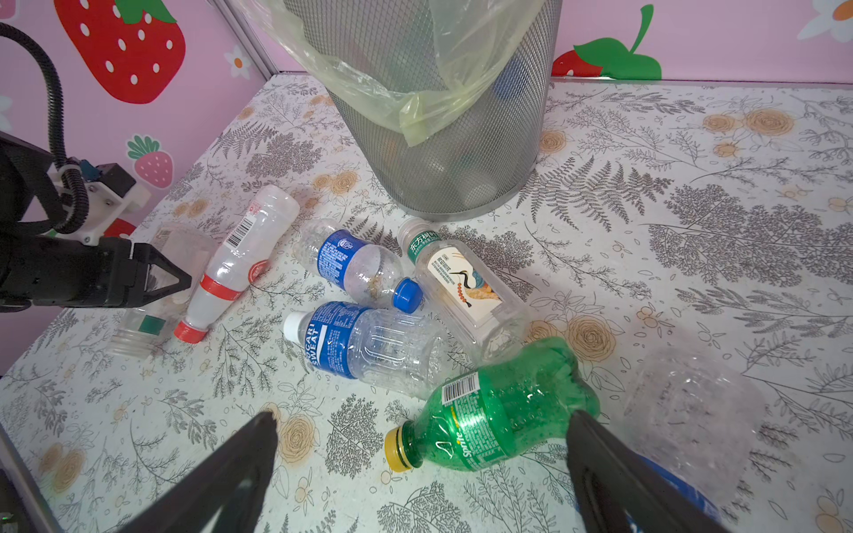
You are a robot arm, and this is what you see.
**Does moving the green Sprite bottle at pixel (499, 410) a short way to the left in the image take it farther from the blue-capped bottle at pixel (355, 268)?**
No

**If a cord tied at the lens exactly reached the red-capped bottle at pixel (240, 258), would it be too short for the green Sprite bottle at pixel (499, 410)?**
No

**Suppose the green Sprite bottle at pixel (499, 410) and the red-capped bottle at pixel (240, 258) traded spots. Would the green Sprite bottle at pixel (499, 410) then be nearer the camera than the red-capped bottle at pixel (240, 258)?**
No

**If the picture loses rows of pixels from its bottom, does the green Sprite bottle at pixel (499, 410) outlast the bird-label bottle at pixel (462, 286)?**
No

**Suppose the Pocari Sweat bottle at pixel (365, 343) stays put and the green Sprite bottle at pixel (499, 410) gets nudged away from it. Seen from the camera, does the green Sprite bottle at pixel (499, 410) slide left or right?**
Right

